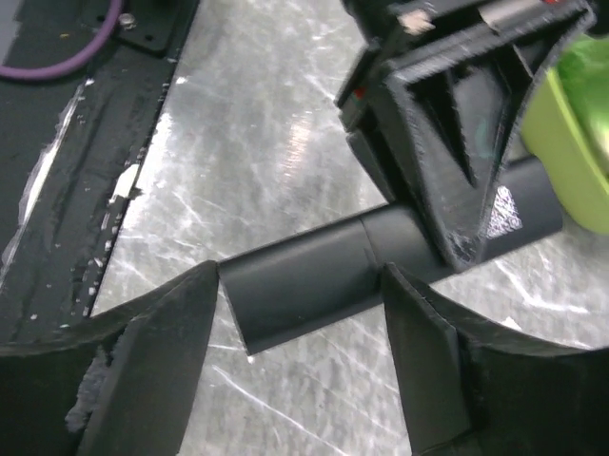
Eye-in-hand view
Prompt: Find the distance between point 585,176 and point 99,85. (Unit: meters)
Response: approximately 0.490 m

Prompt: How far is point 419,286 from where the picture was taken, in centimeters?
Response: approximately 11.5 cm

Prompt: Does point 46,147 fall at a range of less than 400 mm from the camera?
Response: yes

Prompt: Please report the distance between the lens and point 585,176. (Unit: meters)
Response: approximately 0.400 m

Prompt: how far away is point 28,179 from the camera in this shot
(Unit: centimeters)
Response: approximately 29.1 cm

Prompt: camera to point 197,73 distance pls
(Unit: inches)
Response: approximately 13.8 in

